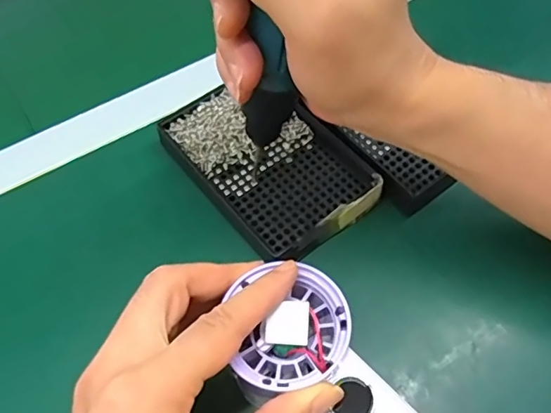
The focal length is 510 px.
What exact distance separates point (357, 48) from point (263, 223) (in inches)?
5.71

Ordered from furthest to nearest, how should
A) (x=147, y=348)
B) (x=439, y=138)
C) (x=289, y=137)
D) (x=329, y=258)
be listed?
(x=289, y=137)
(x=329, y=258)
(x=439, y=138)
(x=147, y=348)

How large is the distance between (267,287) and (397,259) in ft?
0.40

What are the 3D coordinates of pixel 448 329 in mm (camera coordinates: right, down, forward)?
(101, 71, 295)

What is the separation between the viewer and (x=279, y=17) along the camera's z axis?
7.70 inches

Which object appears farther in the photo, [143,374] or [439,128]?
[439,128]

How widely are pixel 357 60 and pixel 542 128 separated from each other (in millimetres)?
94

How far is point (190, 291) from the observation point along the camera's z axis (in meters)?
0.24

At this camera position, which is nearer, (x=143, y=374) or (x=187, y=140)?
(x=143, y=374)

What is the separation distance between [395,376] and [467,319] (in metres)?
0.06

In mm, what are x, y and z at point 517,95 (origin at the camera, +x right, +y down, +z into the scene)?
(108, -50, 226)

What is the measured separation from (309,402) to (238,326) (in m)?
0.04

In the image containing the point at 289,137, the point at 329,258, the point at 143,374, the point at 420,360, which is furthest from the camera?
the point at 289,137

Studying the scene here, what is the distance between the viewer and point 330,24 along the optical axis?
0.622 ft

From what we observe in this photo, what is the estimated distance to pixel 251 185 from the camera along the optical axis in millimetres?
335

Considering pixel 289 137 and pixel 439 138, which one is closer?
pixel 439 138

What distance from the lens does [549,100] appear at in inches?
8.99

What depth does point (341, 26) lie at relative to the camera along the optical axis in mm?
192

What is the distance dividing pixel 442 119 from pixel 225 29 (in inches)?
4.12

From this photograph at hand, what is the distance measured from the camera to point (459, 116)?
230 millimetres

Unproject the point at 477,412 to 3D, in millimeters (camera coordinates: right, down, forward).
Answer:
(109, 112, 274)

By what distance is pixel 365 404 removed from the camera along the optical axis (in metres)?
0.23

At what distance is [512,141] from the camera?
0.23 metres
